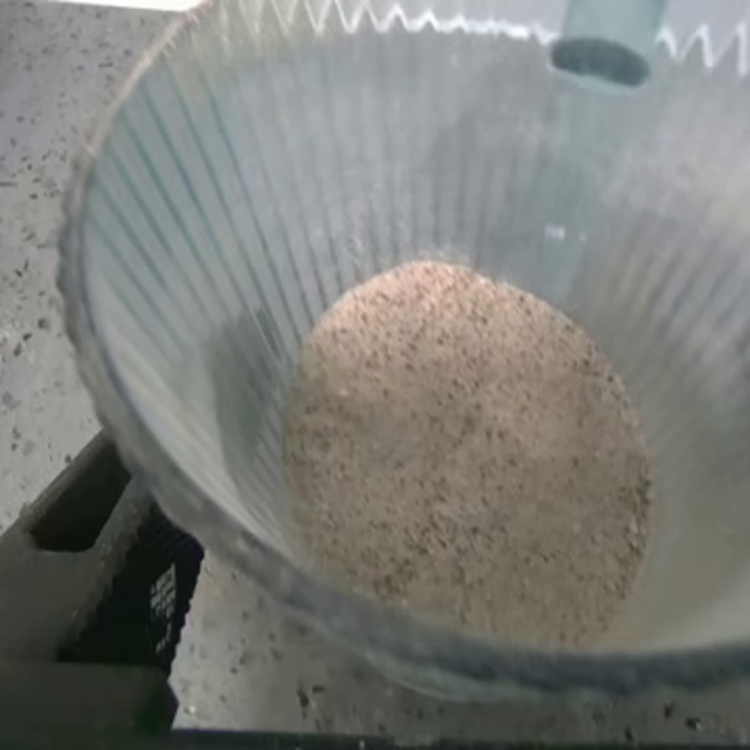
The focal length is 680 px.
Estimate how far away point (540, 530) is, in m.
0.153
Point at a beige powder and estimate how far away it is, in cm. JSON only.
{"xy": [467, 444], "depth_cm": 16.1}
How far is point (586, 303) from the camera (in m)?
0.171
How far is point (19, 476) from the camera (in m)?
0.155
